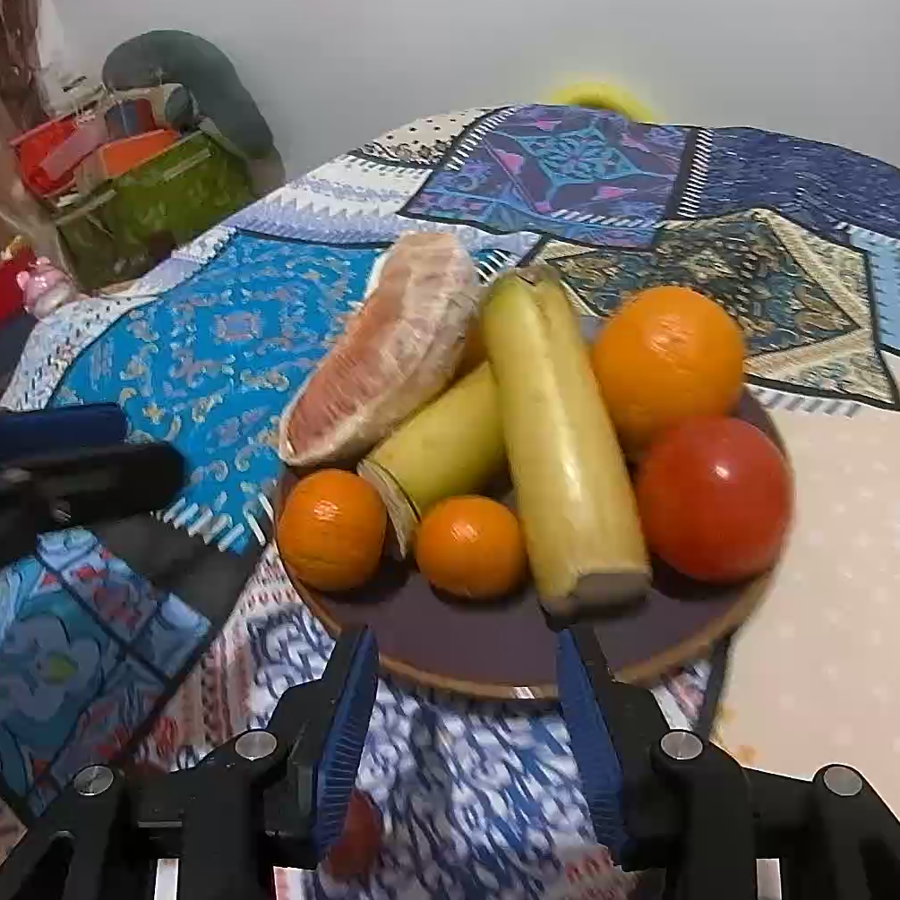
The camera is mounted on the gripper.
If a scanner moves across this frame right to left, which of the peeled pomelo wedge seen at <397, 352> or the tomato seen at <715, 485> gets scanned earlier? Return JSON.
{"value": "the tomato"}

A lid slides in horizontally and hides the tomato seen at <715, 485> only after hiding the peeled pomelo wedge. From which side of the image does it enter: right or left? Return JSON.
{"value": "left"}

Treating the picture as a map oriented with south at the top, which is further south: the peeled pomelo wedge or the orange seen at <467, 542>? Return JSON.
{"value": "the peeled pomelo wedge"}

